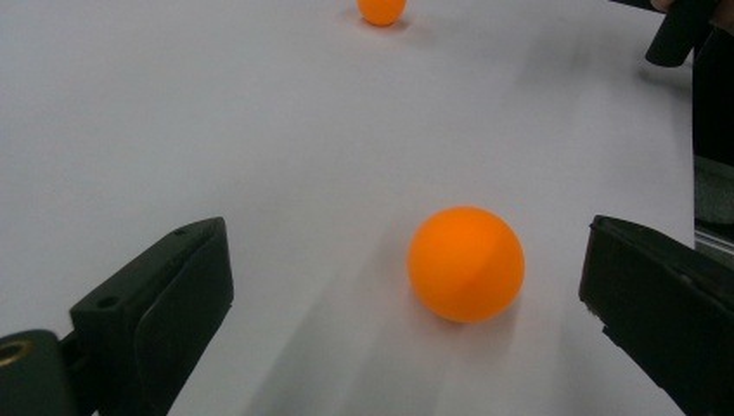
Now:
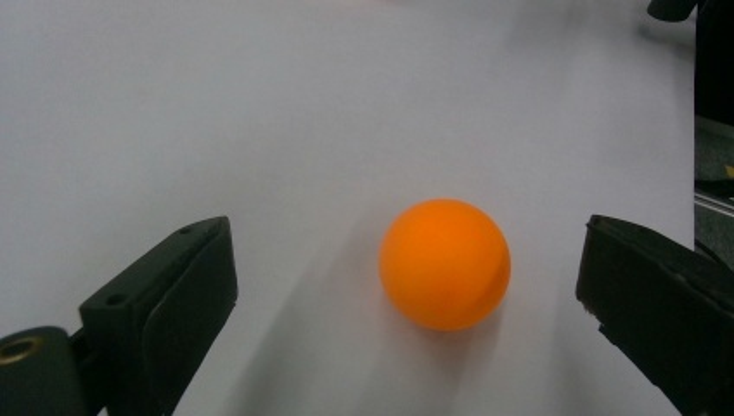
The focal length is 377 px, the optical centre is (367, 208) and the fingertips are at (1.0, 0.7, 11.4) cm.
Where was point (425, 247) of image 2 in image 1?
[449, 247]
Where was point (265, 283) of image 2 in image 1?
[297, 286]
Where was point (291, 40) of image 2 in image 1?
[318, 73]
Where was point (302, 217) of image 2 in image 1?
[331, 227]
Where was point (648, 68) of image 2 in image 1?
[648, 106]
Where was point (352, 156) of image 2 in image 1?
[376, 174]
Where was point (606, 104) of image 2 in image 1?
[610, 136]
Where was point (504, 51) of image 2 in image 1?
[514, 87]
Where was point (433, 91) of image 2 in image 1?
[450, 118]
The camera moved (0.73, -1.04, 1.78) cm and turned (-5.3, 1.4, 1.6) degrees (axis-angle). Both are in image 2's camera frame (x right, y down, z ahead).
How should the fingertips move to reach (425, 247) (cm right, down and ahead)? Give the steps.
In image 1: (449, 247)
Lens distortion: small
With the camera's turn undone = (449, 247) rotated by (5.3, -1.4, -1.6) degrees = (440, 210)
Shift in y = 210 − 247 = -37 px
Pixels from centre = 210 − 208 = 2 px
Depth = (focal length × move down − pixels from centre × move ahead) / shift = (377 × (-1.04) − 2 × 1.78) / (-37) = (-392.08 − 3.56) / (-37) = -395.64 / (-37) = 10.7 cm
Right of the camera = (x − centre x) × depth / focal length = (425 − 367) × 10.7 / 377 = 1.6 cm
Down from the camera = (y − centre y) × depth / focal length = (247 − 208) × 10.7 / 377 = 1.1 cm
From the fingertips = (right, down, depth) − fingertips = (1.6, 1.1, 10.7) − (1.0, 0.7, 11.4) = (0.6, 0.4, -0.7) cm
Would closing now pinch that exact spot? yes
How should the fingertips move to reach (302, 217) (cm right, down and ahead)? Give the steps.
In image 1: (331, 227)
Lens distortion: small
With the camera's turn undone = (331, 227) rotated by (5.3, -1.4, -1.6) degrees = (322, 193)
Shift in y = 193 − 217 = -24 px
Pixels from centre = 193 − 208 = -15 px
Depth = (focal length × move down − pixels from centre × move ahead) / shift = (377 × (-1.04) − (-15) × 1.78) / (-24) = (-392.08 − (-26.7)) / (-24) = -365.38 / (-24) = 15.2 cm
Right of the camera = (x − centre x) × depth / focal length = (302 − 367) × 15.2 / 377 = -2.6 cm
Down from the camera = (y − centre y) × depth / focal length = (217 − 208) × 15.2 / 377 = 0.4 cm
From the fingertips = (right, down, depth) − fingertips = (-2.6, 0.4, 15.2) − (1.0, 0.7, 11.4) = (-3.6, -0.3, 3.8) cm
Would closing now pinch that exact spot? no
